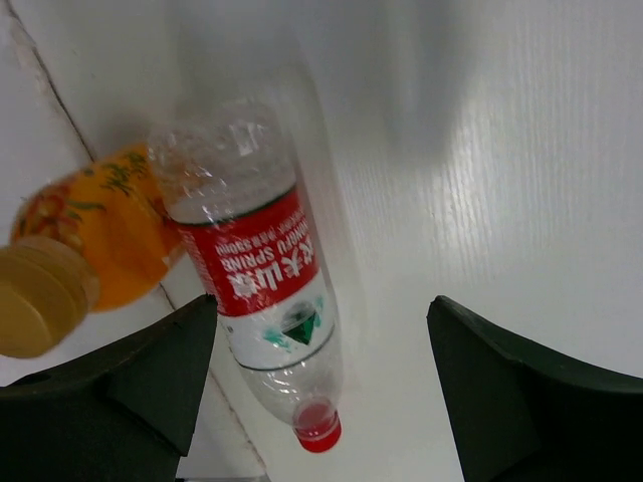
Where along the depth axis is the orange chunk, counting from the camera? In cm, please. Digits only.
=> not visible
lateral offset of the red-labelled bottle at (x=256, y=276) from the gripper fingers? In cm, please. Digits only. Positive means left.
=> 3.0
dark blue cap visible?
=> no
Is the target, the orange bottle at (x=95, y=241), left or right of where the fingers are?
=> left
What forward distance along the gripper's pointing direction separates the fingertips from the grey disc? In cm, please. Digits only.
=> can't see any grey disc
